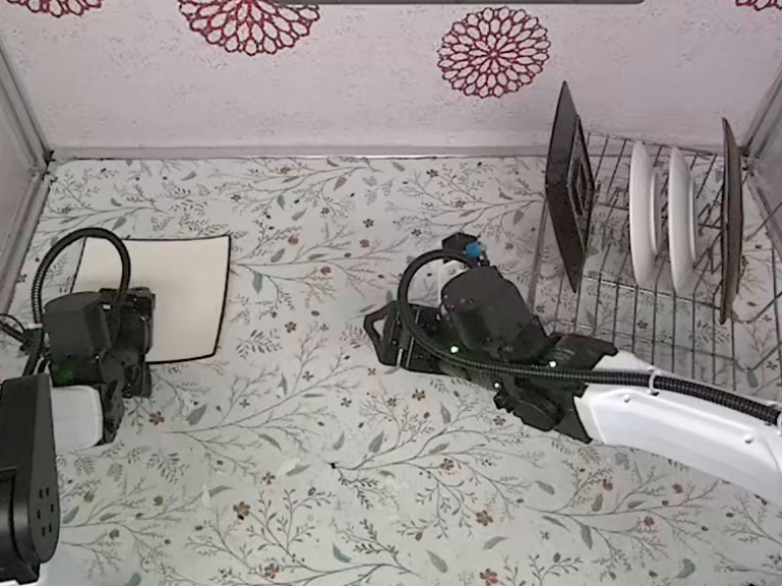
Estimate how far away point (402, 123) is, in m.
1.247
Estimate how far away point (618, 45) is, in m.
1.138
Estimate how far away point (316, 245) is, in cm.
112.1
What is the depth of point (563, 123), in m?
0.998
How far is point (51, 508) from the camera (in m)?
0.508
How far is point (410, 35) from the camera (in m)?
1.117
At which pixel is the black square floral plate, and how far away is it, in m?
(569, 179), 0.933 m
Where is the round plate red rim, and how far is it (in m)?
(682, 189), 0.982 m
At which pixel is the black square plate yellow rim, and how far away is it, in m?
(733, 180), 0.931 m
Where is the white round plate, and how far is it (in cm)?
(644, 186), 98.2 cm
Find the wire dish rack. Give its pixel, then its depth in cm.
(699, 262), 101.3 cm
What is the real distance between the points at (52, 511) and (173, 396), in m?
0.456
